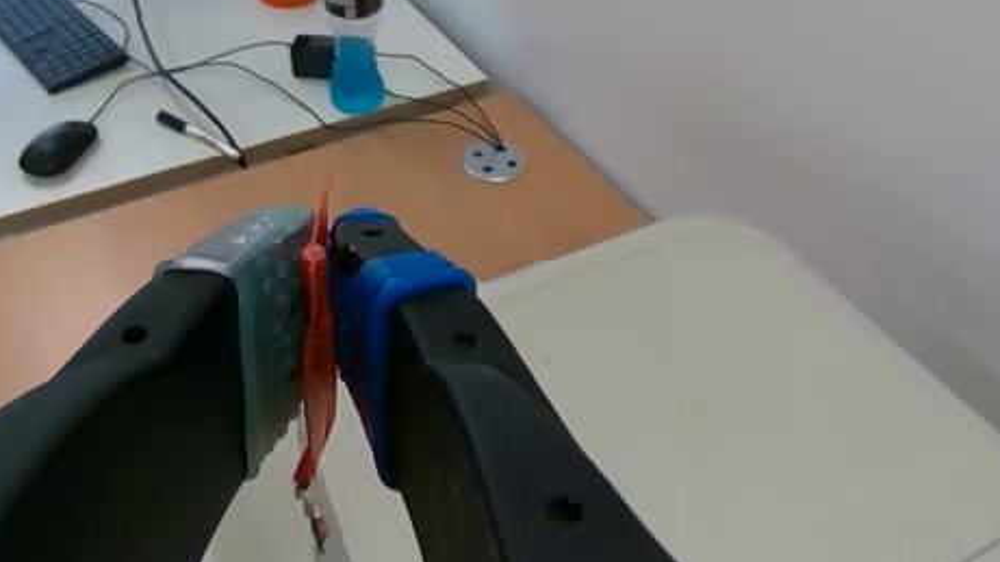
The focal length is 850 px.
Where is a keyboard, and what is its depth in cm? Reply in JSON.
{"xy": [50, 35], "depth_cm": 115.9}
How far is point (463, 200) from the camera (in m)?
0.948
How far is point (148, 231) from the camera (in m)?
0.907
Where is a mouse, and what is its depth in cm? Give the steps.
Location: (63, 144)
Opposite edges: (30, 175), (84, 121)
Size in pixels = sqrt((84 - 30)**2 + (175 - 121)**2) = 76 px
Actual size ~ 9.1 cm
Depth = focal length * actual size / size in pixels = 850 * 9.1 / 76 = 101.8 cm
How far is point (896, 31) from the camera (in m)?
0.607
